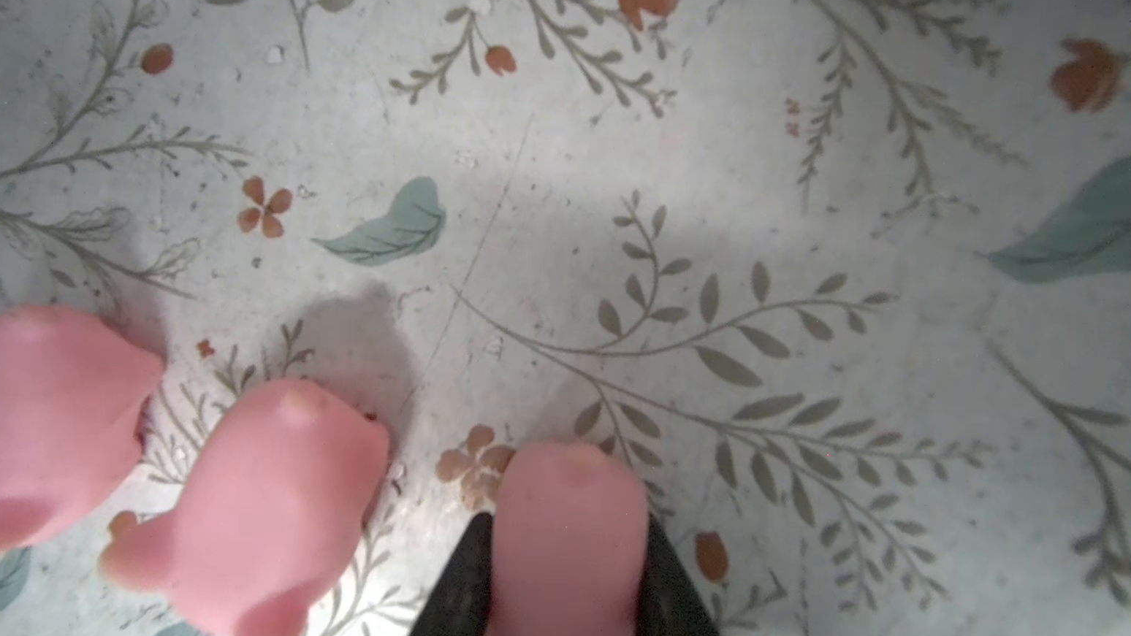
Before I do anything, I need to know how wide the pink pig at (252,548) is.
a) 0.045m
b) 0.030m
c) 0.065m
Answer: b
